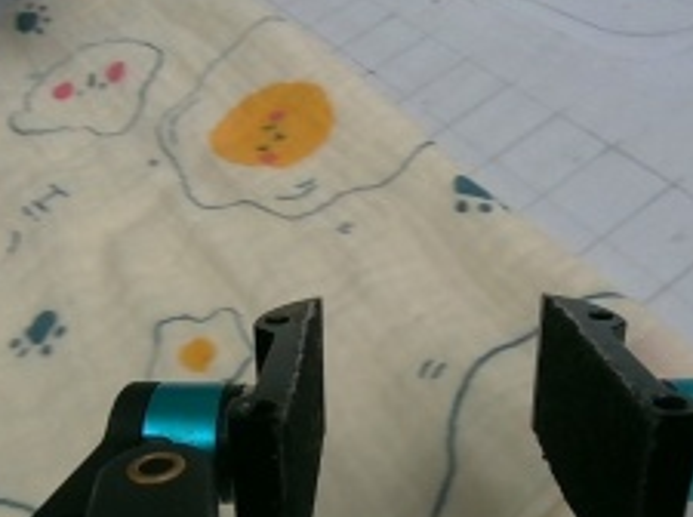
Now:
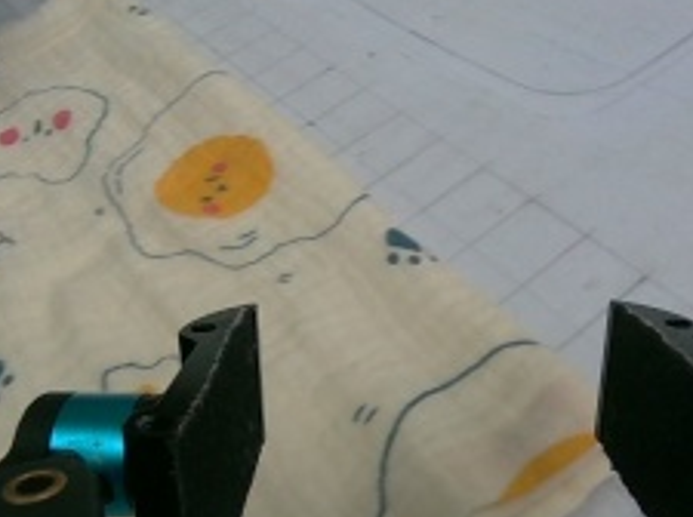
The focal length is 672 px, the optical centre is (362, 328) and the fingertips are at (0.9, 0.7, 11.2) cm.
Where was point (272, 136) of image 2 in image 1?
[332, 82]
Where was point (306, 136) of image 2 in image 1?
[368, 83]
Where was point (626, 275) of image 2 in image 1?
out of view
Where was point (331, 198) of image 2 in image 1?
[394, 145]
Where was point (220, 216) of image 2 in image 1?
[277, 166]
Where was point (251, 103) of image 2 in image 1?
[309, 49]
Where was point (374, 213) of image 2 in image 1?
[440, 161]
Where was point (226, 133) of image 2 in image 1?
[283, 81]
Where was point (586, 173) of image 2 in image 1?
[673, 118]
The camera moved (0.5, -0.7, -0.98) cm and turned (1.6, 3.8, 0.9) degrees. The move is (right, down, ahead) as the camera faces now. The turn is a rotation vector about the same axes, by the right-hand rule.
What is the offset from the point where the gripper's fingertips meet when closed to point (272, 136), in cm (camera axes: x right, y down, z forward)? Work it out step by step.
Same point in image 1: (332, 82)
Lens distortion: small
With the camera's turn undone = (332, 82) rotated by (-1.6, -3.8, -0.9) degrees = (284, 103)
Parallax in y = 103 - 136 = -33 px
Pixels from centre = 103 - 328 = -225 px
Depth = (focal length × move down - pixels from centre × move ahead) / parallax = (672 × (-0.7) - (-225) × (-0.98)) / (-33) = (-470.4 - 220.5) / (-33) = -690.9 / (-33) = 20.9 cm
Right of the camera = (x - centre x) × depth / focal length = (272 - 362) × 20.9 / 672 = -2.8 cm
Down from the camera = (y - centre y) × depth / focal length = (136 - 328) × 20.9 / 672 = -6.0 cm
Offset = (right, down, depth) - fingertips = (-2.8, -6.0, 20.9) - (0.9, 0.7, 11.2) = (-3.7, -6.7, 9.7) cm
Between the fingers? no
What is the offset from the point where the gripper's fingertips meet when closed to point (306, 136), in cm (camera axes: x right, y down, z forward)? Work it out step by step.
Same point in image 1: (368, 83)
Lens distortion: small
With the camera's turn undone = (368, 83) rotated by (-1.6, -3.8, -0.9) degrees = (320, 104)
Parallax in y = 104 - 136 = -32 px
Pixels from centre = 104 - 328 = -224 px
Depth = (focal length × move down - pixels from centre × move ahead) / parallax = (672 × (-0.7) - (-224) × (-0.98)) / (-32) = (-470.4 - 219.52) / (-32) = -689.92 / (-32) = 21.6 cm
Right of the camera = (x - centre x) × depth / focal length = (306 - 362) × 21.6 / 672 = -1.8 cm
Down from the camera = (y - centre y) × depth / focal length = (136 - 328) × 21.6 / 672 = -6.2 cm
Offset = (right, down, depth) - fingertips = (-1.8, -6.2, 21.6) - (0.9, 0.7, 11.2) = (-2.7, -6.9, 10.4) cm
Between the fingers? no
